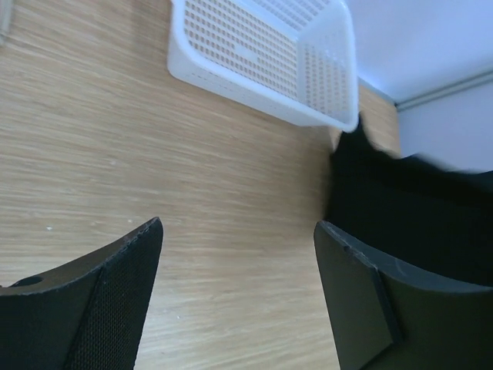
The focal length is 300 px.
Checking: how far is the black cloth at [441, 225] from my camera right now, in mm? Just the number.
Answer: 412
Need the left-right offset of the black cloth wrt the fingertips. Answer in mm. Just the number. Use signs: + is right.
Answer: +271
